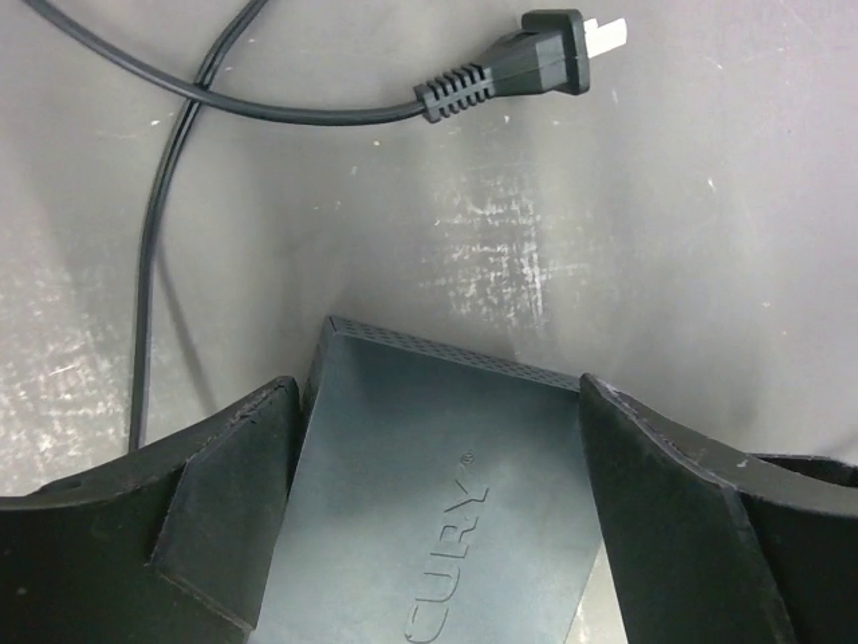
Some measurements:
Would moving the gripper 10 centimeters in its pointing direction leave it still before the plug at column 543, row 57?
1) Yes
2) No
2
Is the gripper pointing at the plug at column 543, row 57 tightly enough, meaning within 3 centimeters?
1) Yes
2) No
2
